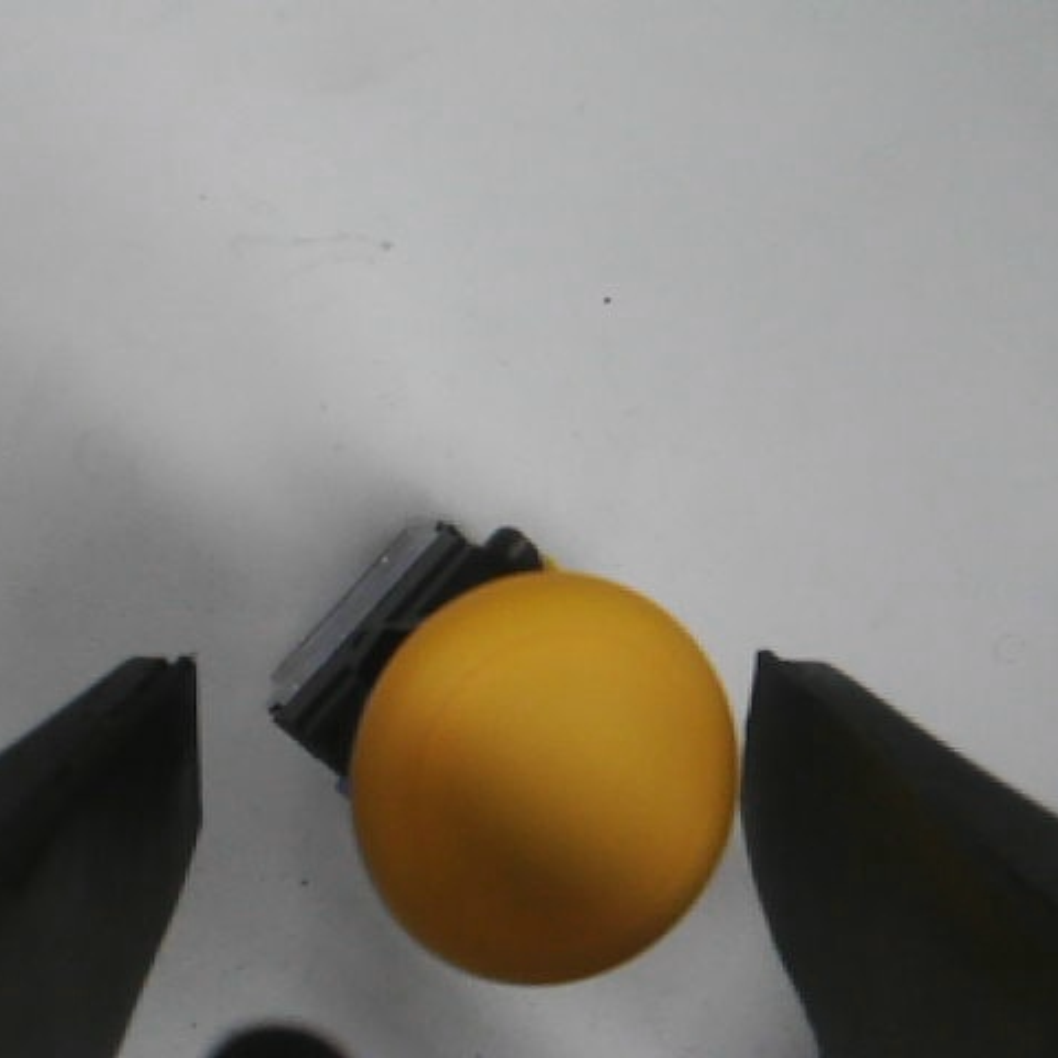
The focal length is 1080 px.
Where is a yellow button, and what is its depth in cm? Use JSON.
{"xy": [545, 765], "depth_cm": 10.1}
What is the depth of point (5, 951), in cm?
7.7
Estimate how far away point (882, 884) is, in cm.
9.2
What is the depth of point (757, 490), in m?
0.193
